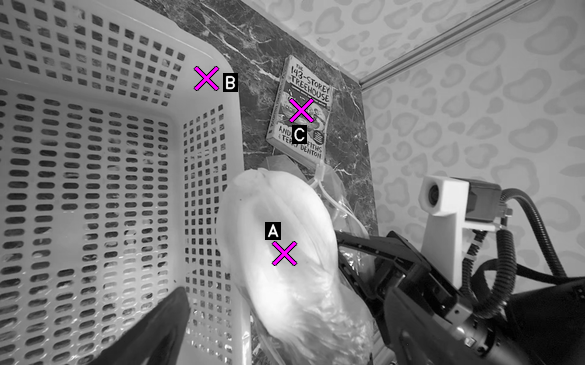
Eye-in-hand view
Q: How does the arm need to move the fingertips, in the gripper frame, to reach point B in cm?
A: Go 8.3 centimetres left, 8.2 centimetres up and 18.8 centimetres forward.
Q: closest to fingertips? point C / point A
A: It would be point A.
